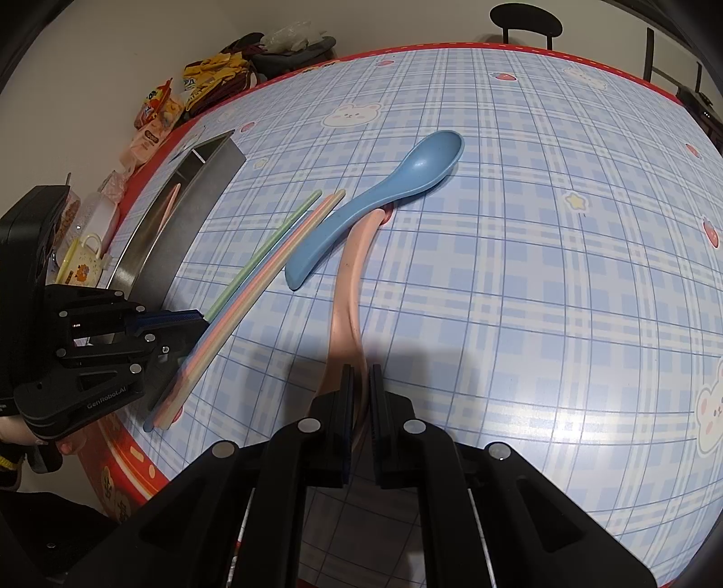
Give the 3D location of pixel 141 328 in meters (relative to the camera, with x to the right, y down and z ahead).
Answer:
(-0.138, 0.017, 0.135)

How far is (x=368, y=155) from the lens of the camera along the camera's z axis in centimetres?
20.2

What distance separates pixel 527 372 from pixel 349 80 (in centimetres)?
39.7

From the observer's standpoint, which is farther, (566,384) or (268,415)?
(268,415)

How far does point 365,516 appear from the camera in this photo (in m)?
0.103

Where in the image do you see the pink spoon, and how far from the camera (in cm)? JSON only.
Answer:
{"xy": [348, 290], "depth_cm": 14.8}

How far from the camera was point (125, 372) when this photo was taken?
0.103m

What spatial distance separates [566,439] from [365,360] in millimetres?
108

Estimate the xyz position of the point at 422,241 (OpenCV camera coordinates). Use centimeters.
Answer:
(3.6, -3.4, 15.4)

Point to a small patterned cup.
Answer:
[84, 260]

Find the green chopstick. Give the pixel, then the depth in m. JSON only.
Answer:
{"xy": [267, 249], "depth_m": 0.193}

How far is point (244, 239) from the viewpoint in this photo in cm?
20.8

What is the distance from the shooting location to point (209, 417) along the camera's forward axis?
0.501 feet

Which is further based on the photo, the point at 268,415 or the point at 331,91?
the point at 331,91

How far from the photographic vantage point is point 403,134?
0.202 m

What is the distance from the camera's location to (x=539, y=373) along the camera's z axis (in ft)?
0.347

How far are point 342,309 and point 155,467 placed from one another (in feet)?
0.678

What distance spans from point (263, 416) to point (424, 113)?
0.270 m

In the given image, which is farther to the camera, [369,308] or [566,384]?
[369,308]

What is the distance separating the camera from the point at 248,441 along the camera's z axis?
13.8 cm
